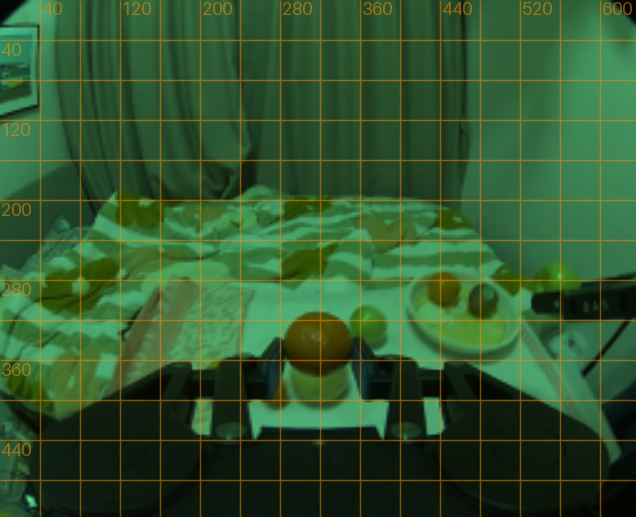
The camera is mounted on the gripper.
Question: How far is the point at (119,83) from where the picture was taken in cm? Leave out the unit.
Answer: 99.2

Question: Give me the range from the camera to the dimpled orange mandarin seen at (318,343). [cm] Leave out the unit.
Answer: 13.2

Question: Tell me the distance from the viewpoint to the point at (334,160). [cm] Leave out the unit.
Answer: 146.2

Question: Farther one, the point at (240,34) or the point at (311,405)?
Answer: point at (240,34)

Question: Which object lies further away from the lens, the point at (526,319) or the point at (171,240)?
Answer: point at (171,240)

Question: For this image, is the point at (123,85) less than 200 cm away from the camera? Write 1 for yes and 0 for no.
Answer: 1

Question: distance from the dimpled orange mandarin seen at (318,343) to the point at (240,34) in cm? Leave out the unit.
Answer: 152.5

